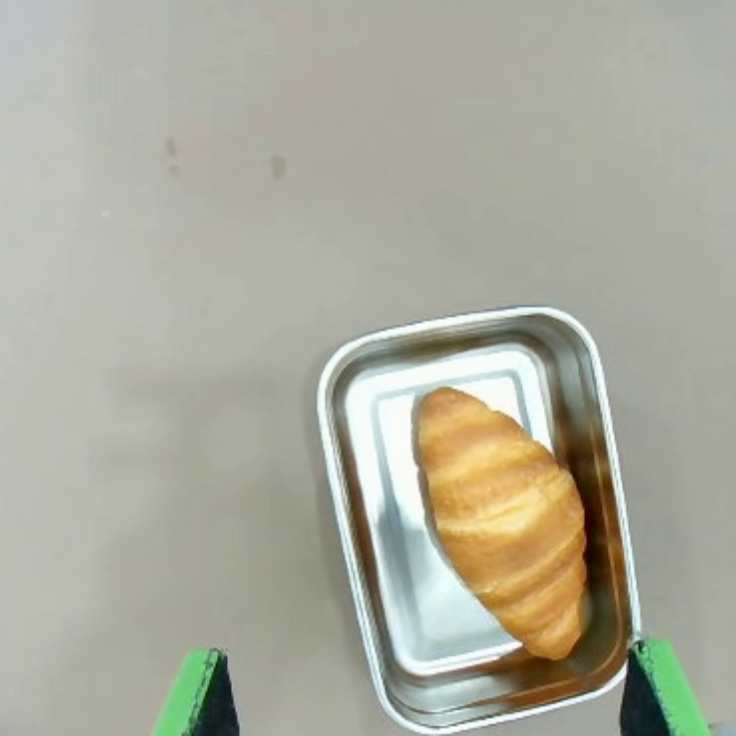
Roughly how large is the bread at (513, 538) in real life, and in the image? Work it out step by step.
Physical size ~ 12.8 cm
Edge pixels: (481, 403), (541, 655)
Apparent size = sqrt((541 - 481)**2 + (655 - 403)**2) = 259 px
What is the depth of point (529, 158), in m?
0.36
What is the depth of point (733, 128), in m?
0.37
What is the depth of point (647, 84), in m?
0.36
